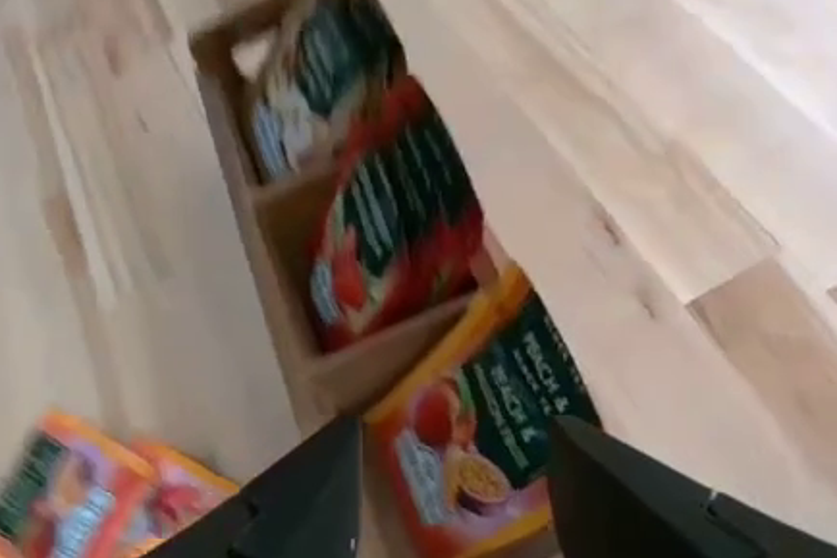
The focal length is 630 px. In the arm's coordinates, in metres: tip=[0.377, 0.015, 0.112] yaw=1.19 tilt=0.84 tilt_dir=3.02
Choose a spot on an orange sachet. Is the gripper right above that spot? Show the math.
Orange sachet: pixel (475, 443)
Going straight down, the gripper lands at: (517, 510)
Error right in the picture ~ -0.011 m
Error up in the picture ~ 0.020 m
Picture right, in the arm's axes = (cos(yaw), sin(yaw)) = (cos(1.19), sin(1.19)) = (0.372, 0.928)
Picture up, in the arm's axes = (-sin(yaw), cos(yaw)) = (-0.928, 0.372)
Move = error right * picture right + error up * picture up = -0.011 * (0.372, 0.928) + 0.020 * (-0.928, 0.372) = (-0.023, -0.003) m
Goal = tip + move = (0.377, 0.015) + (-0.023, -0.003) = (0.354, 0.012) m
Length of the move = sqrt((-0.023)**2 + (-0.003)**2) = 0.023 m
Lined up (within 0.02 m)? 0.023 >= 0.02, so no
